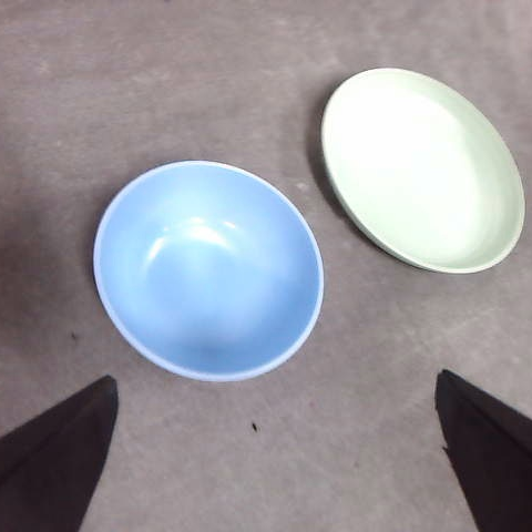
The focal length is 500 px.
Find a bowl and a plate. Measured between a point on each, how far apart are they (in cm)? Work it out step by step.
Bowl: pixel (208, 270), depth ≈ 33.8 cm
Plate: pixel (421, 169), depth ≈ 45.7 cm
Gap in the image plane ≈ 19.9 cm
Depth gap = 45.7 − 33.8 = 11.9 cm
Straight-line distance = √(gap in the image plane² + depth gap²) = √(19.9² + 11.9²) = 23.2 cm
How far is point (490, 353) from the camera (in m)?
0.414
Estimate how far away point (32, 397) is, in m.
0.284
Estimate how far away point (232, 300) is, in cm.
33.6
